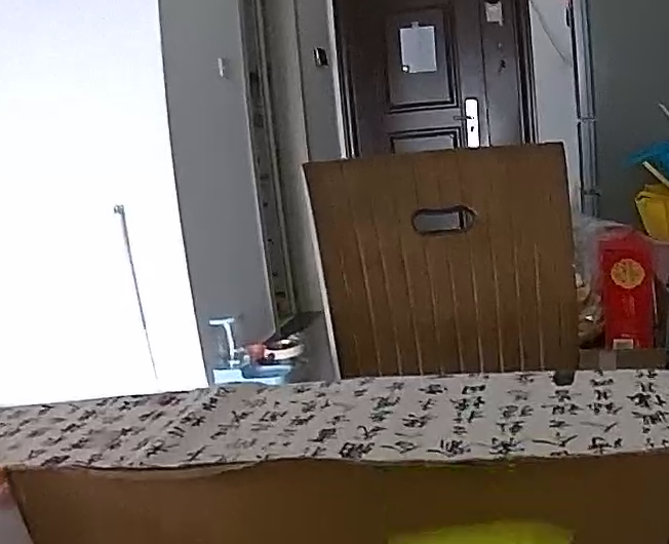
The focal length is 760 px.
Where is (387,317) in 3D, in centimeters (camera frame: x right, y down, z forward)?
(7.8, 6.8, 112.8)

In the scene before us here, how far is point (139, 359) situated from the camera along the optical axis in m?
2.957

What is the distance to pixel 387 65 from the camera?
4686 mm

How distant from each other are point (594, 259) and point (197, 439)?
4.455 ft

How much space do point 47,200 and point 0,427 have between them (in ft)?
8.026

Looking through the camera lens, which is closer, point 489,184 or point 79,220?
point 489,184

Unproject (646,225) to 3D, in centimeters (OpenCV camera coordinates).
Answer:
(105.7, -20.0, 250.2)

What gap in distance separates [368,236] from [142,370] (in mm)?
2043

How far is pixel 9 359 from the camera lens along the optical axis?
10.239 ft

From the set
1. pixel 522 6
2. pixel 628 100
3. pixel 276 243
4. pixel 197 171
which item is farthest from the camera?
pixel 522 6

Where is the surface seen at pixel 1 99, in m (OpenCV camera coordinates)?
(-1.359, -0.781, 2.888)

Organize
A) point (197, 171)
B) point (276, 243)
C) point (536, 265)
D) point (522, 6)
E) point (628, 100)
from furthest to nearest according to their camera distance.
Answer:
1. point (522, 6)
2. point (276, 243)
3. point (197, 171)
4. point (628, 100)
5. point (536, 265)

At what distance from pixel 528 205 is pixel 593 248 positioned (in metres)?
0.670

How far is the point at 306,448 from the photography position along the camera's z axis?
49.6cm

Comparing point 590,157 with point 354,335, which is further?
point 590,157

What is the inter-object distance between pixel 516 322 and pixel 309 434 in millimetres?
673

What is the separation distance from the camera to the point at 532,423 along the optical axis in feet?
1.578

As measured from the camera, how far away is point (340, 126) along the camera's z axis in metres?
4.758

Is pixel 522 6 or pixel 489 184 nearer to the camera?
pixel 489 184

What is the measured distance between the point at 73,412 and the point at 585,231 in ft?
4.657

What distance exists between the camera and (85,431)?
1.993ft

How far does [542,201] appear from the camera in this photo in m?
1.127

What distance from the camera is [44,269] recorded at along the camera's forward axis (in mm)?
2980
